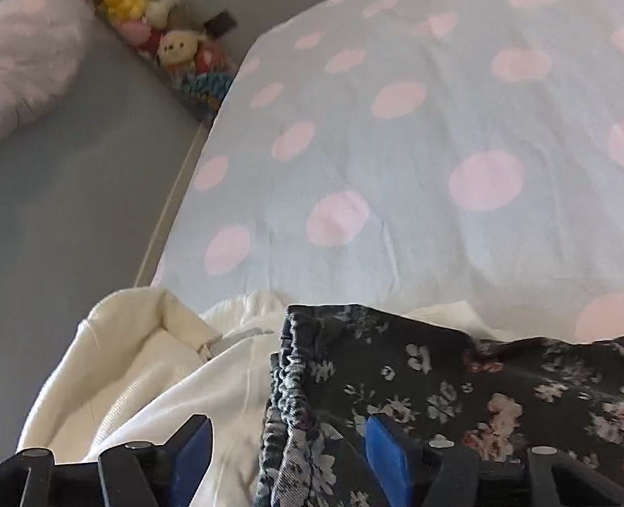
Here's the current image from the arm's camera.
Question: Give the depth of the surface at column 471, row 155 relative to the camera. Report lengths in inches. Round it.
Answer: Maybe 16 in.

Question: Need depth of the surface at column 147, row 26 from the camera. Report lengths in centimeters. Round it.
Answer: Roughly 153 cm from the viewpoint.

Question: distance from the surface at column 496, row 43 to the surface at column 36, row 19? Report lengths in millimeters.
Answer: Approximately 1309 mm.

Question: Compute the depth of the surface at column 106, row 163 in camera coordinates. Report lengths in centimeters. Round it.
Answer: 143 cm from the camera.

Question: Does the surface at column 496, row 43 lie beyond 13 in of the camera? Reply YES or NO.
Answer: YES

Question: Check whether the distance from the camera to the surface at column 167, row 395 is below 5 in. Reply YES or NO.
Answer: NO

